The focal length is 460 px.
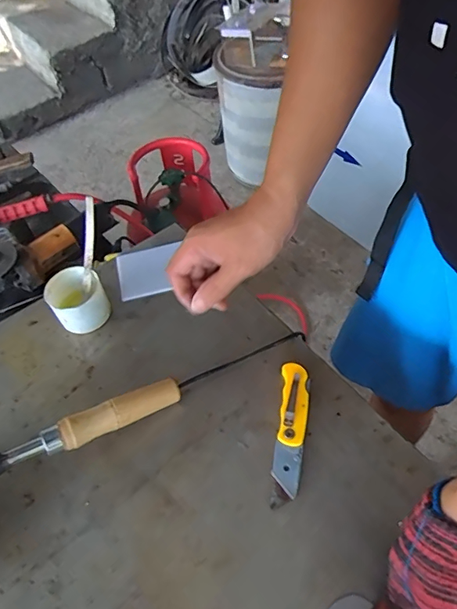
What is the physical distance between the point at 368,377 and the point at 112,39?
224.2 cm

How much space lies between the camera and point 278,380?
0.494 m

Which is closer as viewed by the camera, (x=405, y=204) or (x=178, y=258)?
(x=178, y=258)

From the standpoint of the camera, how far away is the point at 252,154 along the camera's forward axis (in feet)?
5.717

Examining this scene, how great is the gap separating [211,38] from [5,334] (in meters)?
2.387

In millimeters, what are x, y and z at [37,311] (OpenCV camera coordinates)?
(-247, 10, 593)

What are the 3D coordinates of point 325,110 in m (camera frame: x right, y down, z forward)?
(0.086, -0.172, 0.407)

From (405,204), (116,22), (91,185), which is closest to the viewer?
(405,204)

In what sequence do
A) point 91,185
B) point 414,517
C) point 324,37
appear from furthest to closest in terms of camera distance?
point 91,185 > point 324,37 > point 414,517

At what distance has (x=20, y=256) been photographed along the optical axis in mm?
801

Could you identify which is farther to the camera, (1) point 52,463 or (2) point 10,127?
(2) point 10,127

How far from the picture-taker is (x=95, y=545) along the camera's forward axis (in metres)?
0.417

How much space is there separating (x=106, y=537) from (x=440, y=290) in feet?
1.402

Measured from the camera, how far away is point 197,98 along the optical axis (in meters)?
2.312

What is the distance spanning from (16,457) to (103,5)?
248.5cm

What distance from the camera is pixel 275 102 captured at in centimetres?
170.7

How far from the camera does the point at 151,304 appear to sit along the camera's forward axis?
57.8 cm

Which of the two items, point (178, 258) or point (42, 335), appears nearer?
point (178, 258)

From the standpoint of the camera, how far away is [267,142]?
1.725 meters

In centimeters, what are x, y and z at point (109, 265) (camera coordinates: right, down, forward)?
(-16.3, -5.3, 63.0)

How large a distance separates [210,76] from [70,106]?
28.89 inches

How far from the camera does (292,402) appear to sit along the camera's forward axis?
1.537ft

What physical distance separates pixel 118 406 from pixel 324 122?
1.090 feet
